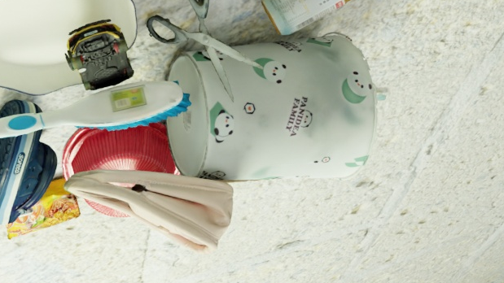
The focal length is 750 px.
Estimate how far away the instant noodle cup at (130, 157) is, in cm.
116.1
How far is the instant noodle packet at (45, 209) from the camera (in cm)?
122.3
